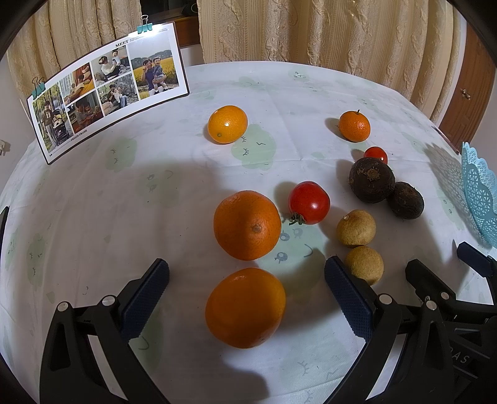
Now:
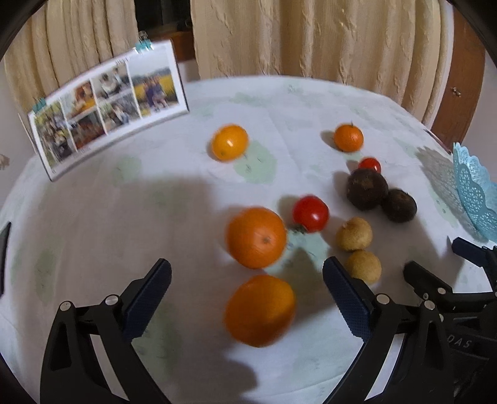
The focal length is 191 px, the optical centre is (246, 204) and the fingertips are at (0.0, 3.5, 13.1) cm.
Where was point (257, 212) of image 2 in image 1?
[248, 197]
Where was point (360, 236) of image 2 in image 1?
[362, 231]
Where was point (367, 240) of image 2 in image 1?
[369, 235]
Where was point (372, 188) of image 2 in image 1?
[378, 179]
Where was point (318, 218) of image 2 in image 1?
[317, 208]
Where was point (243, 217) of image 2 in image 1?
[233, 201]
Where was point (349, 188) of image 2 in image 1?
[353, 178]
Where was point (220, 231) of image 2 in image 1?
[210, 217]
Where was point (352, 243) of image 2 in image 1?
[353, 237]
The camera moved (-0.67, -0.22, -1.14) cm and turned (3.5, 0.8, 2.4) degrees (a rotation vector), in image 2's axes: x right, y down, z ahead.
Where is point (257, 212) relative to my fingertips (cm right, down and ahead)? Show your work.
Match in image 1: (248, 197)
Lens distortion: small
Without the rotation = (248, 197) rotated by (-3.5, -0.8, -2.4) degrees = (245, 209)
Shift in x = 245 - 257 = -12 px
Pixels from centre = 245 - 246 = -1 px
Depth = (focal length * move right - pixels from centre * move ahead) / shift = (191 * (-0.67) - (-1) * (-1.14)) / (-12) = (-127.97 - 1.14) / (-12) = -129.11 / (-12) = 10.8 cm
Right of the camera = (x - centre x) * depth / focal length = (257 - 246) * 10.8 / 191 = 0.6 cm
Down from the camera = (y - centre y) * depth / focal length = (212 - 204) * 10.8 / 191 = 0.5 cm
From the fingertips = (right, down, depth) - fingertips = (0.6, 0.5, 10.8) - (0.0, 3.5, 13.1) = (0.6, -3.0, -2.3) cm
Between the fingers? no
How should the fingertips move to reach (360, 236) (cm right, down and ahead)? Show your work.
Match in image 1: (362, 231)
Lens distortion: too large to triangulate
Depth by eye ~ 11.3 cm
Right of the camera ~ 7.8 cm
Down from the camera ~ 2.2 cm
From the fingertips = (right, down, depth) - fingertips = (7.8, 2.2, 11.3) - (0.0, 3.5, 13.1) = (7.8, -1.3, -1.8) cm
Between the fingers? no
